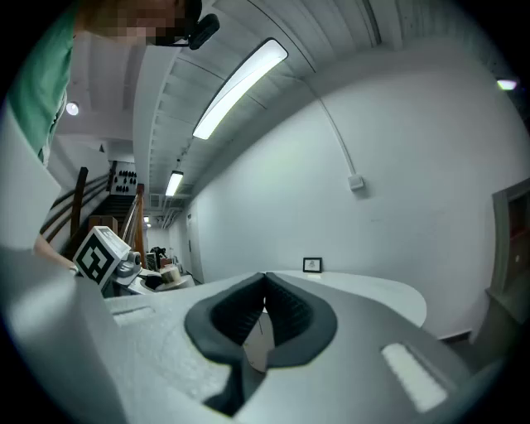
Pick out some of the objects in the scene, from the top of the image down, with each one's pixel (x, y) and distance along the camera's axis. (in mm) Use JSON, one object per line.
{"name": "long ceiling light", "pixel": [175, 178], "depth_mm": 1857}
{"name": "small black picture frame", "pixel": [314, 265], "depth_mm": 867}

